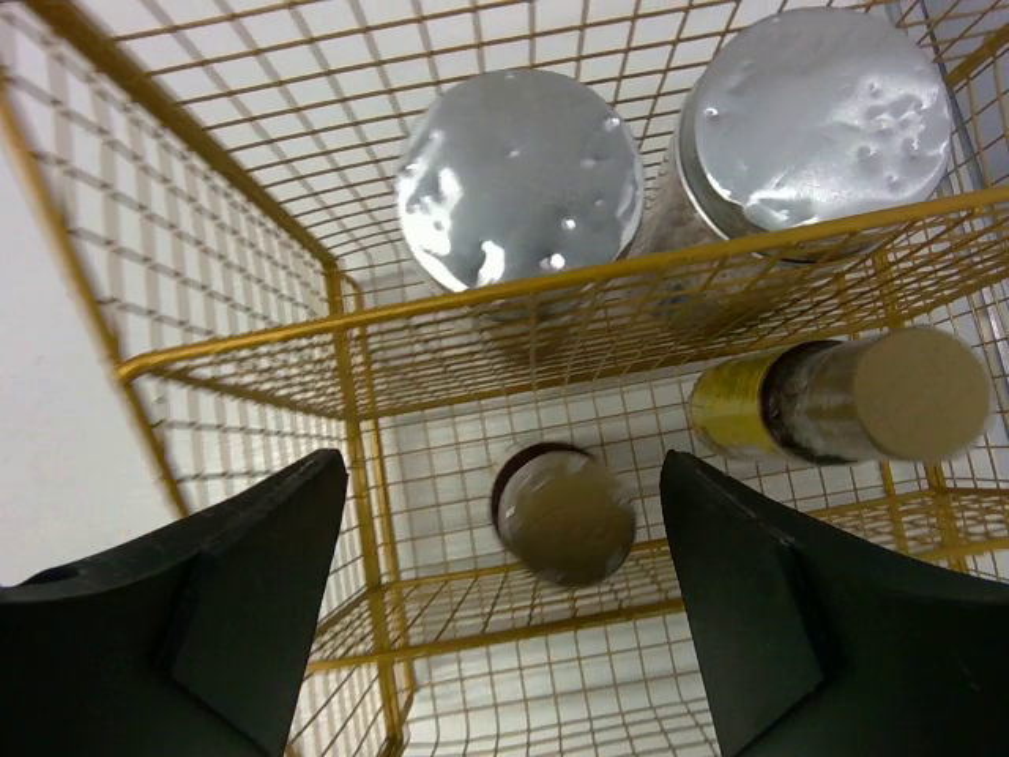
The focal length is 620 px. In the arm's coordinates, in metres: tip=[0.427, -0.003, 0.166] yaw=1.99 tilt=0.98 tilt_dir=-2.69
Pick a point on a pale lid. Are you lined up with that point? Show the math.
Pale lid: at (923, 387)
Spot straight below the gripper: (521, 457)
Offset right in the picture ≈ 0.090 m
Offset up in the picture ≈ 0.015 m
Picture right, in the arm's axes = (cos(yaw), sin(yaw)) = (cos(1.99), sin(1.99)) = (-0.407, 0.913)
Picture up, in the arm's axes = (-sin(yaw), cos(yaw)) = (-0.913, -0.407)
Move = offset right × picture right + offset up × picture up = 0.090 × (-0.407, 0.913) + 0.015 × (-0.913, -0.407) = (-0.050, 0.076) m
Target = tip + move = (0.427, -0.003) + (-0.050, 0.076) = (0.377, 0.073) m
Distance to move = √((-0.050)² + 0.076²) = 0.091 m
Lined up (within 0.02 m)? 0.091 ≥ 0.02, so no
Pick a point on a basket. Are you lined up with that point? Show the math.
Basket: at (205, 149)
Spot straight below the gripper: (521, 457)
Offset right in the picture ≈ -0.086 m
Offset up in the picture ≈ 0.091 m
Picture right, in the arm's axes = (cos(yaw), sin(yaw)) = (cos(1.99), sin(1.99)) = (-0.407, 0.913)
Picture up, in the arm's axes = (-sin(yaw), cos(yaw)) = (-0.913, -0.407)
Move = offset right × picture right + offset up × picture up = -0.086 × (-0.407, 0.913) + 0.091 × (-0.913, -0.407) = (-0.048, -0.116) m
Target = tip + move = (0.427, -0.003) + (-0.048, -0.116) = (0.379, -0.119) m
Distance to move = √((-0.048)² + (-0.116)²) = 0.126 m
Lined up (within 0.02 m)? 0.126 ≥ 0.02, so no
